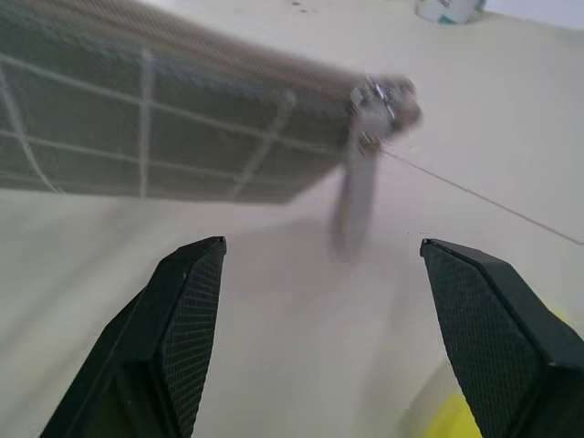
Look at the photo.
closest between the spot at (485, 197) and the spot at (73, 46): the spot at (73, 46)
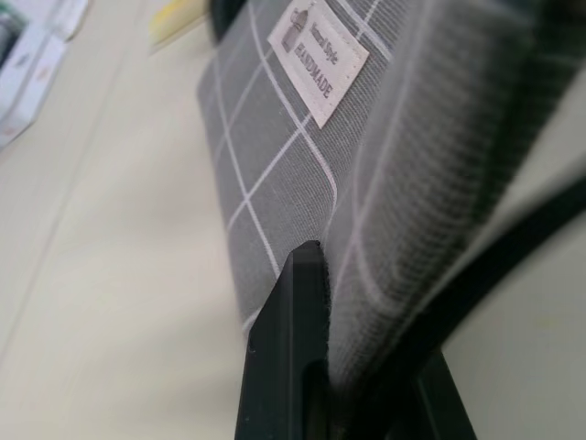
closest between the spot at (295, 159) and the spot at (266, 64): the spot at (295, 159)
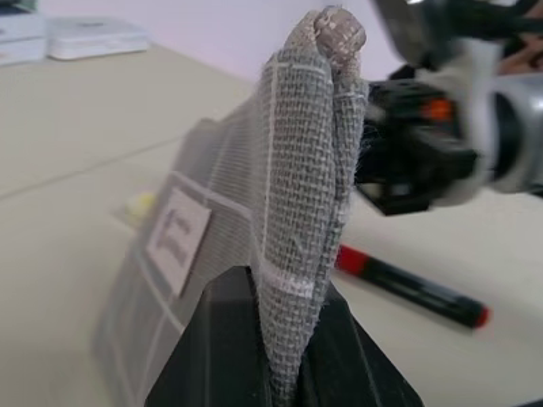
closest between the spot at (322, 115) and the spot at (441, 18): the spot at (322, 115)
